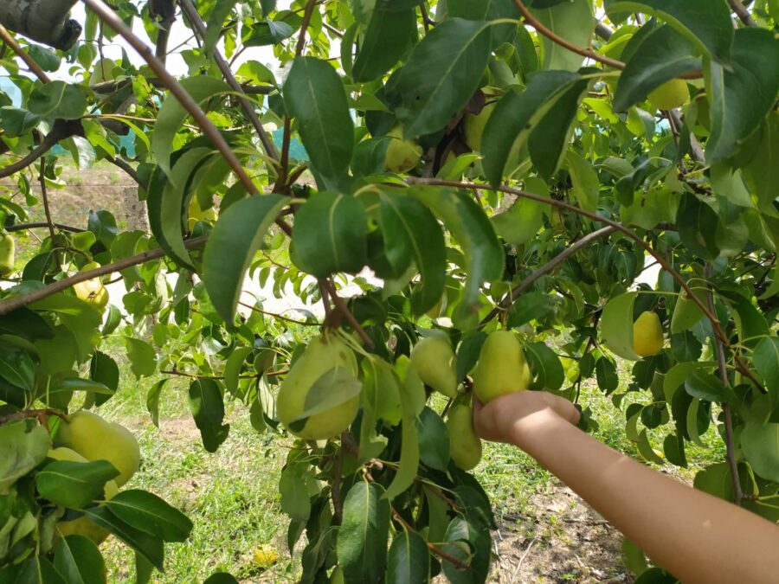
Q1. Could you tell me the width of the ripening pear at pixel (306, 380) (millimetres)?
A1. 68 millimetres

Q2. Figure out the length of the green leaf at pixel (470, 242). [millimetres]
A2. 99 millimetres

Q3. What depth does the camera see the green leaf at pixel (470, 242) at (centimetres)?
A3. 65.4 centimetres

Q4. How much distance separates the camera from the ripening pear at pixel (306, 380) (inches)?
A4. 30.7 inches

